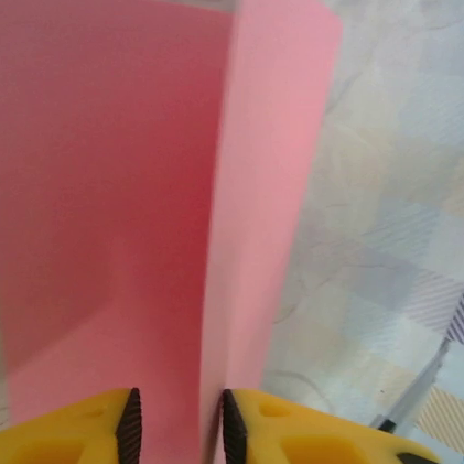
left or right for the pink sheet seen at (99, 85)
Left

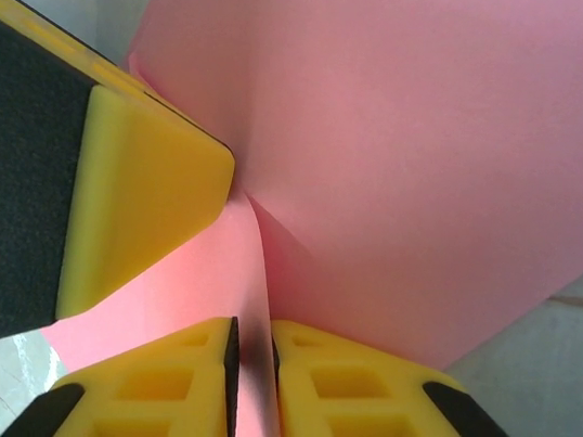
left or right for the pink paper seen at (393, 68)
Right

